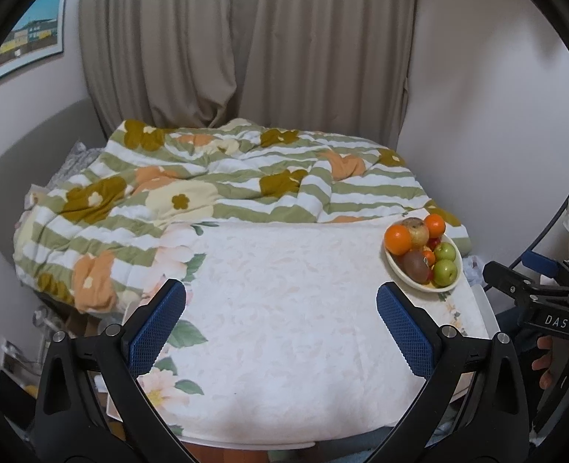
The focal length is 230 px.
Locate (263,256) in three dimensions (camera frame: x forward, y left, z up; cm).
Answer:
(42.0, 3.9, -4.7)

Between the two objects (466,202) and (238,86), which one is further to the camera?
(238,86)

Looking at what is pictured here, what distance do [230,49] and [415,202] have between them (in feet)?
3.99

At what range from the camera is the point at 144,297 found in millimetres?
328

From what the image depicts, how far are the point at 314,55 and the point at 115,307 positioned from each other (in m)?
1.55

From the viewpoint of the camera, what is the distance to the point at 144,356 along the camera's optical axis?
6.6cm

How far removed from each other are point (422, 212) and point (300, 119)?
114.0 cm

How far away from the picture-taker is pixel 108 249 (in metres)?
0.60

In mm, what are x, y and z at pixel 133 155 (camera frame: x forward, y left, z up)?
(865, 719, 349)

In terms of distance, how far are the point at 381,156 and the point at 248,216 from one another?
2.687 feet

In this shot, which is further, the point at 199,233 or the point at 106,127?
the point at 106,127

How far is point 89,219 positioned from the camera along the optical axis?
0.66 meters

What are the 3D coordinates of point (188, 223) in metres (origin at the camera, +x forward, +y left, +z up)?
(0.469, 0.209, 0.015)

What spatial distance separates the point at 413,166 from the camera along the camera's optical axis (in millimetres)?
1207

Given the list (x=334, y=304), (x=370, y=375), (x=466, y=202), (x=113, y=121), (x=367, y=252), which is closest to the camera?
(x=370, y=375)

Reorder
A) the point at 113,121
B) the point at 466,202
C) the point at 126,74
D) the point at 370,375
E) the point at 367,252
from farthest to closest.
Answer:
the point at 113,121, the point at 126,74, the point at 466,202, the point at 367,252, the point at 370,375

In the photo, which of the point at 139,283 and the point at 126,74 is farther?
the point at 126,74

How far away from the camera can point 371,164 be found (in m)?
1.05

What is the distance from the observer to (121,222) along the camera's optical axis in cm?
68.1

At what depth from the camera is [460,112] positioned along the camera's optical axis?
726 millimetres

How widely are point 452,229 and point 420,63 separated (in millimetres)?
1039

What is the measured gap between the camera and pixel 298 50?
102.6 centimetres

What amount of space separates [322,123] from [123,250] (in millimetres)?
1342
